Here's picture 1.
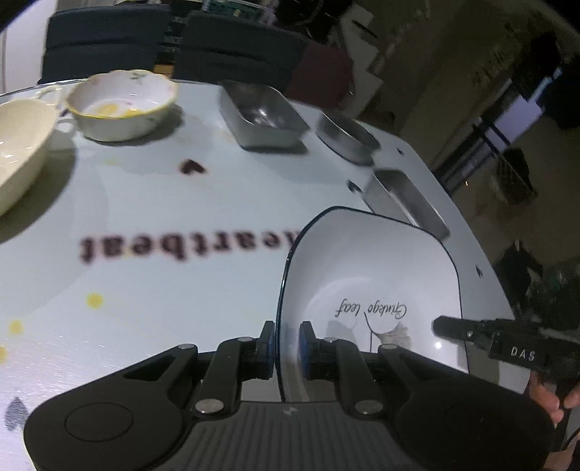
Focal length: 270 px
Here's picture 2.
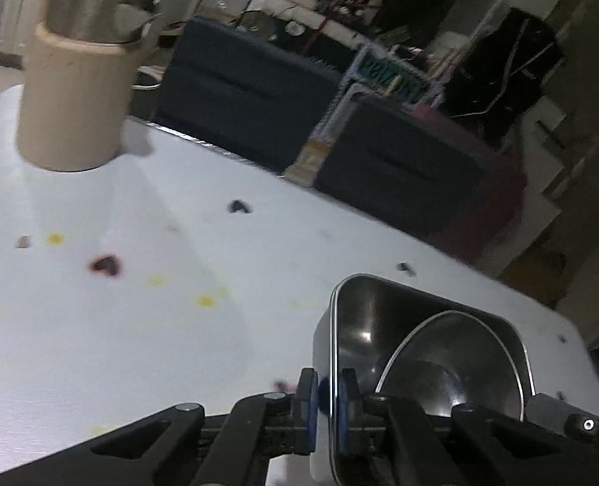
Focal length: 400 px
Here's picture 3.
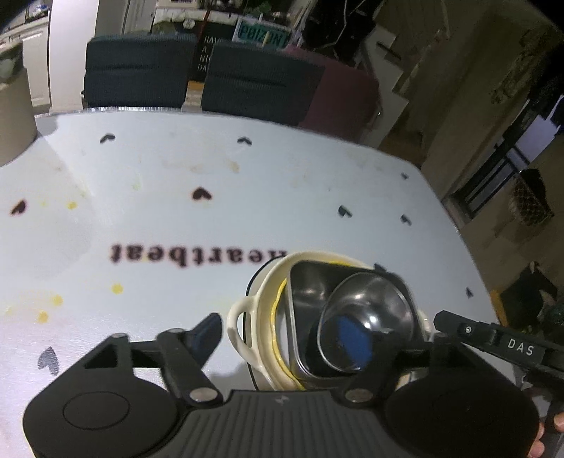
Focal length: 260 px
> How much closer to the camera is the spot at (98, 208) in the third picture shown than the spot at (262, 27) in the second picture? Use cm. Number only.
151.8
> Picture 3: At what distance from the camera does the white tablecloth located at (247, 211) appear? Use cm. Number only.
35.6
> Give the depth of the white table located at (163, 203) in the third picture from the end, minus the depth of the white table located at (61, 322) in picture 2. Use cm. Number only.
-5.7
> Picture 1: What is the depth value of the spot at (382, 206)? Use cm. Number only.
34.8
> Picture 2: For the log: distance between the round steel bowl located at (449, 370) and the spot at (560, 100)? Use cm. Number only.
216.4
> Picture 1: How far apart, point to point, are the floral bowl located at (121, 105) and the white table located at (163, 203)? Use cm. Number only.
19.3
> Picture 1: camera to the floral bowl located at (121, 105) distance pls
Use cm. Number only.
26.5
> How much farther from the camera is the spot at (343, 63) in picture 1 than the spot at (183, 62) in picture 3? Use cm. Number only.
90.3
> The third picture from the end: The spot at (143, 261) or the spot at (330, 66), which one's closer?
spot at (143, 261)
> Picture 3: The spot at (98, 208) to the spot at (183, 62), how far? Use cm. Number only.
63.0
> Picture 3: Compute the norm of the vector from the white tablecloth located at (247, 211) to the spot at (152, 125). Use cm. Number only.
26.6
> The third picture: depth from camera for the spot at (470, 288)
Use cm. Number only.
45.3
